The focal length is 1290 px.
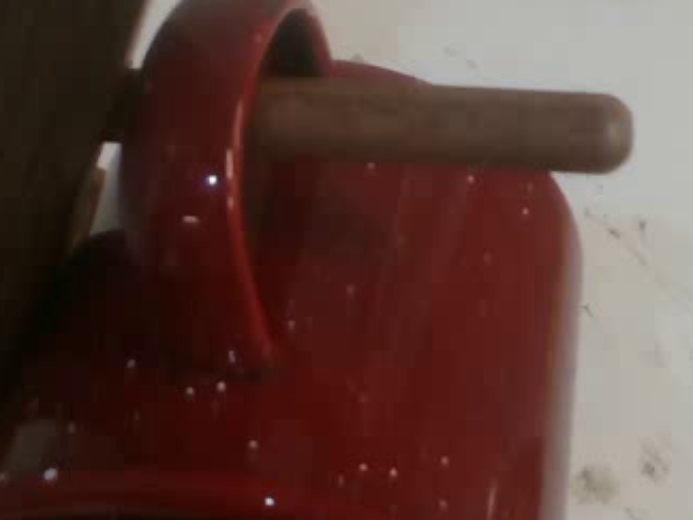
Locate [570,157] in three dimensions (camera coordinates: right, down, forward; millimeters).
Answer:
(25, -11, 143)

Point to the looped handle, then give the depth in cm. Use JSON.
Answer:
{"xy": [195, 159], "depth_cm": 14.8}

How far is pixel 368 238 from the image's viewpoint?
18.0 cm

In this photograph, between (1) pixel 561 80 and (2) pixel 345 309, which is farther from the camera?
(1) pixel 561 80

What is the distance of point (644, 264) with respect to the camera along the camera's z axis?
0.368m

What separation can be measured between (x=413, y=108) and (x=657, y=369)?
0.220 meters

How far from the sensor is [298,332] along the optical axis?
0.541 feet

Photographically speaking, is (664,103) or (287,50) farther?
(664,103)

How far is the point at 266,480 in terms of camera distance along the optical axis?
149 millimetres

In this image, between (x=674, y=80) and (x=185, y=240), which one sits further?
(x=674, y=80)

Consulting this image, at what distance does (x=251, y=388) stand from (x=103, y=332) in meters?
0.024

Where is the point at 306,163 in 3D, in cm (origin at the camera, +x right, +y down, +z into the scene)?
(-0.6, -1.4, 18.5)

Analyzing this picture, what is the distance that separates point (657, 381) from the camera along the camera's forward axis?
0.347 metres

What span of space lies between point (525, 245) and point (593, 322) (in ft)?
0.523

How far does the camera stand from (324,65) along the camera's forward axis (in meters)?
0.184

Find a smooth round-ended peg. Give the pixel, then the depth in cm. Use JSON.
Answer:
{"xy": [441, 133], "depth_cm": 14.8}

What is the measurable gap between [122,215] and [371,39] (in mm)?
227

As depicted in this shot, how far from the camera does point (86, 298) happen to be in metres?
0.179

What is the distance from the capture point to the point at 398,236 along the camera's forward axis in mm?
182
